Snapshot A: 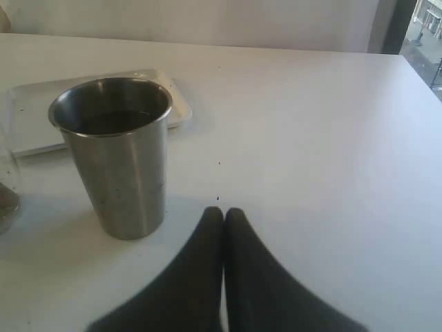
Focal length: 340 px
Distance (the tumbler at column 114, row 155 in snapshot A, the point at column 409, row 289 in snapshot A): 25 cm
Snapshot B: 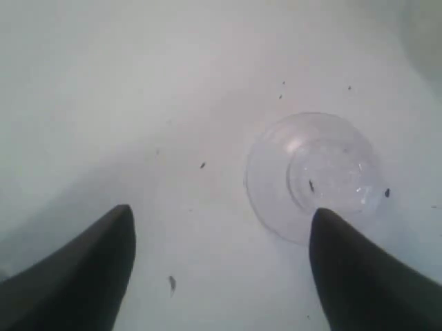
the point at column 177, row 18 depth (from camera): 26 cm
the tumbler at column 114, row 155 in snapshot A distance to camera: 24 cm
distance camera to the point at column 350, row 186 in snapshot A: 37 cm
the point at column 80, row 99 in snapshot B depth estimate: 25 cm
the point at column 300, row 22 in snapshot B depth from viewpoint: 25 cm
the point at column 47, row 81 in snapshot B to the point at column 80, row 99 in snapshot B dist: 3 cm
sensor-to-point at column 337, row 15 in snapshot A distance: 66 cm
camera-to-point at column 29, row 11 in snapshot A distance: 71 cm
